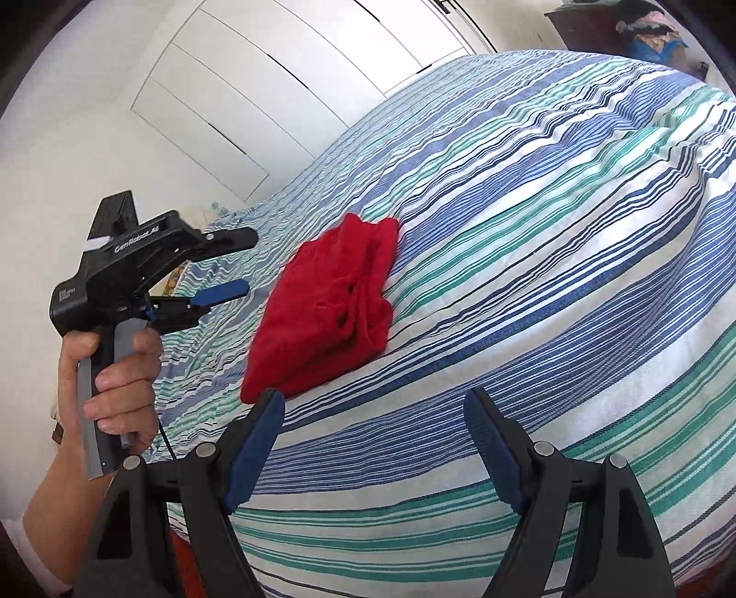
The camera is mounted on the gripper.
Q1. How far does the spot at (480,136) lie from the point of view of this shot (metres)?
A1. 0.31 metres

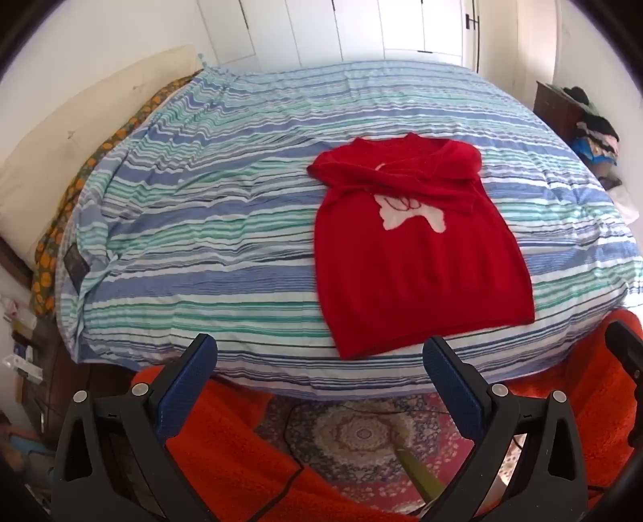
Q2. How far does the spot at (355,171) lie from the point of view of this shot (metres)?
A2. 0.44 metres

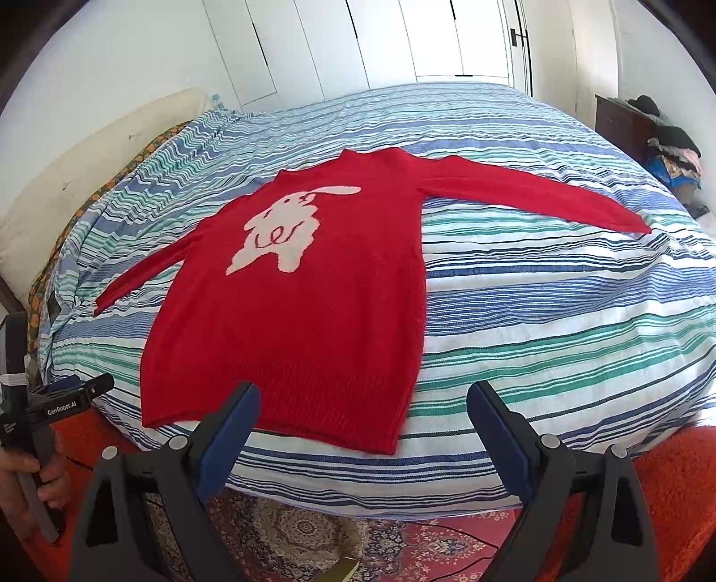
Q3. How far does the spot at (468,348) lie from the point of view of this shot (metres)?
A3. 0.18 metres

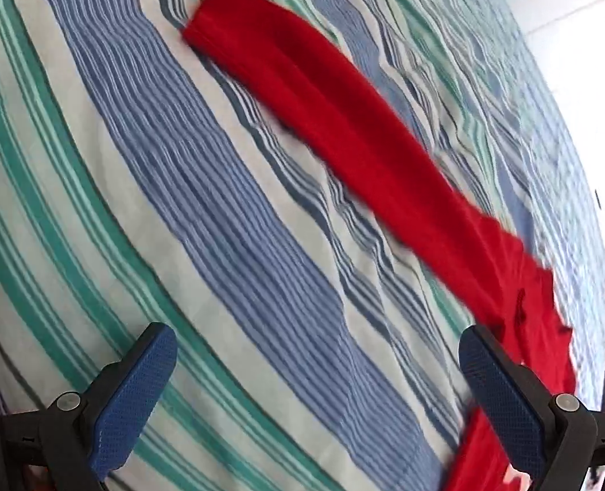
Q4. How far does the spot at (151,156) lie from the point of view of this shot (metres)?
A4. 0.12 metres

